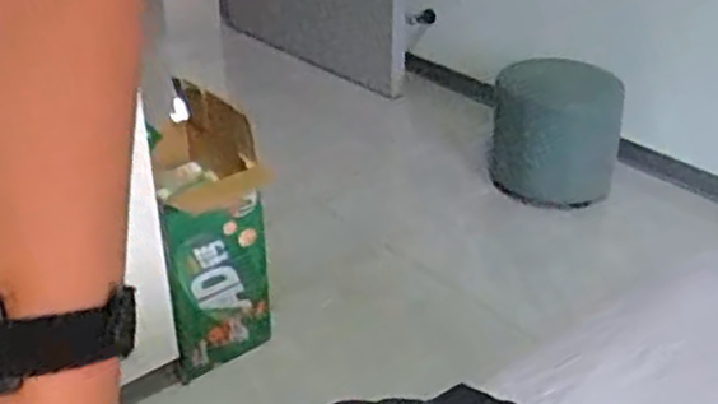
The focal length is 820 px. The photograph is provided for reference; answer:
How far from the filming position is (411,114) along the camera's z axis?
2153mm

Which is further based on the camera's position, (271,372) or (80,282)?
(271,372)

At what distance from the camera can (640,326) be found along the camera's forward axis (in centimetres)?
150.8

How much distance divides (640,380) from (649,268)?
0.252 meters

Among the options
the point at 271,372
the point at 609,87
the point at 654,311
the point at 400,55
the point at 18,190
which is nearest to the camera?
the point at 18,190

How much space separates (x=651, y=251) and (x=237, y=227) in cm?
83.6

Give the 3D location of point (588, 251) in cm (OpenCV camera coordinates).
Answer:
(47.2, 10.3, 165.4)

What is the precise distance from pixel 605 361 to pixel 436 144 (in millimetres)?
769

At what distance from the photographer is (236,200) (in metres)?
1.218

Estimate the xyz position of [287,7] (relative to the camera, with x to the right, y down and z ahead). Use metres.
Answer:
(-0.195, -0.537, 2.298)

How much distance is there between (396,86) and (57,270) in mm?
1964

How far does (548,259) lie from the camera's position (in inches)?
65.50

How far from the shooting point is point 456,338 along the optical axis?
1.447 meters

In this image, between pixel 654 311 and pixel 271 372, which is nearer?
pixel 271 372

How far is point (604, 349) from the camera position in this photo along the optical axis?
4.873ft

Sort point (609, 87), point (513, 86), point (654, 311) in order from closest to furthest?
point (654, 311) < point (609, 87) < point (513, 86)

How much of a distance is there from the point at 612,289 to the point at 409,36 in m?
1.063

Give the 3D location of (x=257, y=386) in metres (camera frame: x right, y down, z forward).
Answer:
(-0.153, 0.285, 1.320)

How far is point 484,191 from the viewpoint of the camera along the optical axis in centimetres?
185.5

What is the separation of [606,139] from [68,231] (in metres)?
1.515

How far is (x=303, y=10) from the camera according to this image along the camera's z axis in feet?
7.487

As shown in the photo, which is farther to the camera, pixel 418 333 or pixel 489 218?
pixel 489 218

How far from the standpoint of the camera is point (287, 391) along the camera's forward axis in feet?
4.326
